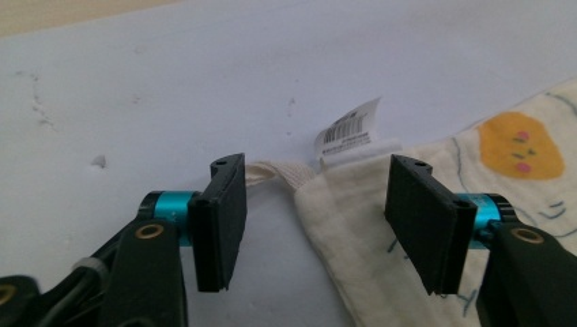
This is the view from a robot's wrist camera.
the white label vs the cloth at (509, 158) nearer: The white label
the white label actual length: 1.0 inches
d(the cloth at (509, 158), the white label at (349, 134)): 3.0 inches
